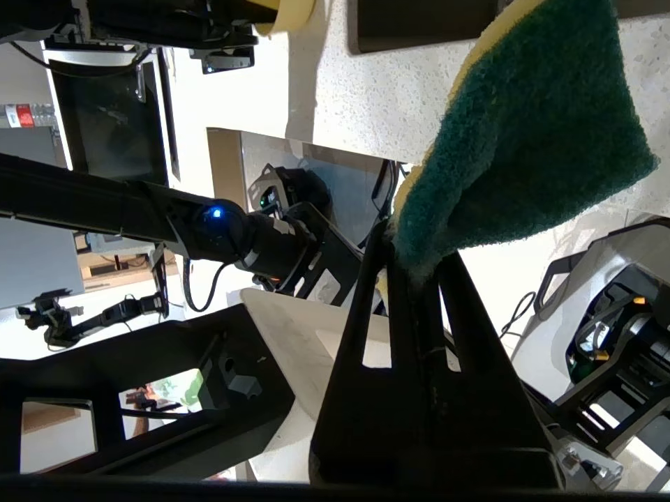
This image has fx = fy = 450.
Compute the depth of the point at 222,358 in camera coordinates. around 11.3 inches
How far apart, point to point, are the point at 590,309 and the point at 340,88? around 29.8 inches
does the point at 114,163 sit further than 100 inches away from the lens no
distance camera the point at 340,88 around 19.9 inches
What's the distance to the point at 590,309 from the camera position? around 36.6 inches
